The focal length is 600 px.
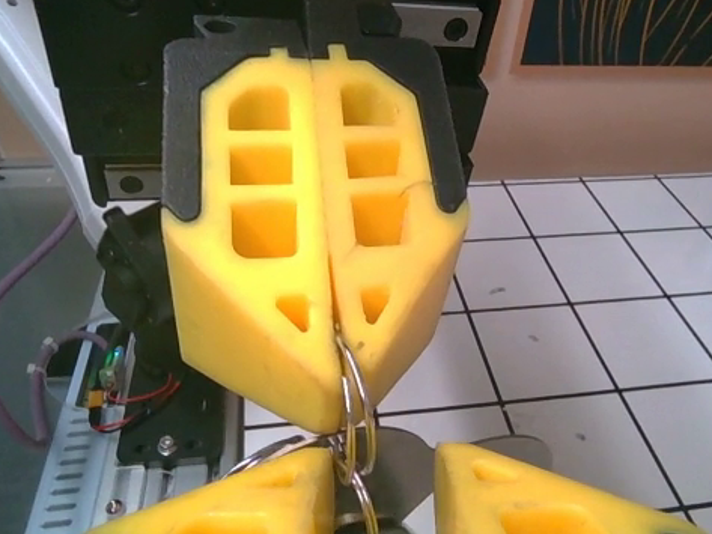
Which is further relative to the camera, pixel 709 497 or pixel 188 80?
pixel 709 497

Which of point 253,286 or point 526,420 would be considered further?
point 526,420

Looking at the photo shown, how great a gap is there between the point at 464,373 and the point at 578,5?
448 mm

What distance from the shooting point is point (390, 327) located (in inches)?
3.56

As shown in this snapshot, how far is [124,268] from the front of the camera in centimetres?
37.4

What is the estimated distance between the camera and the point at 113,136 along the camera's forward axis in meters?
0.138

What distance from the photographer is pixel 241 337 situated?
0.093 meters

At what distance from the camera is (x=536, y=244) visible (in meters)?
0.617

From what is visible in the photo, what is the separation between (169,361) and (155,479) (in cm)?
8.1

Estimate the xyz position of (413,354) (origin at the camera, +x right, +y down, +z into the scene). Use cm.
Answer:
(1.0, 1.5, 10.3)

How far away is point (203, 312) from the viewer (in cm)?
9.6

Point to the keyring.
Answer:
[362, 394]

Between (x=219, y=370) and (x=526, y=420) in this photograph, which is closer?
(x=219, y=370)

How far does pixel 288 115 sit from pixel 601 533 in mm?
79

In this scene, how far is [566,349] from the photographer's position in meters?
0.509

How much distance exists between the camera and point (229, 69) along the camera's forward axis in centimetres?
10.6

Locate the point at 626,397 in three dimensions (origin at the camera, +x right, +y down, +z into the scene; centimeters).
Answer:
(21.8, 10.5, 47.2)

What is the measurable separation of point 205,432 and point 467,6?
0.365 meters
